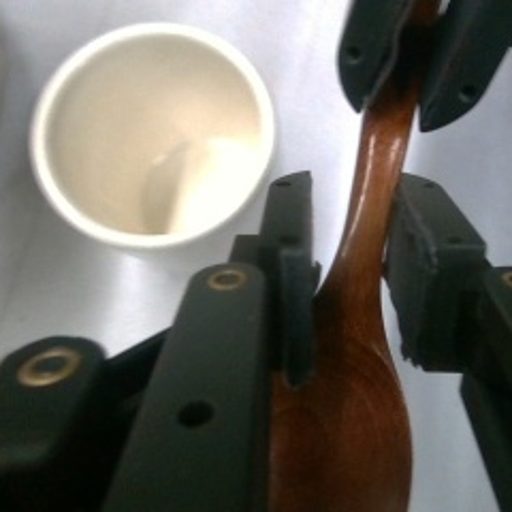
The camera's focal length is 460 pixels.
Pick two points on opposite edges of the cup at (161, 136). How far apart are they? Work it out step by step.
Actual size ≈ 6.3 cm
Endpoints: (30, 136), (274, 136)
Size in the image = 274 - 30 = 244 px
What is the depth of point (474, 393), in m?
0.081
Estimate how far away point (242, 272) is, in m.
0.082
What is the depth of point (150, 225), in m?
0.175
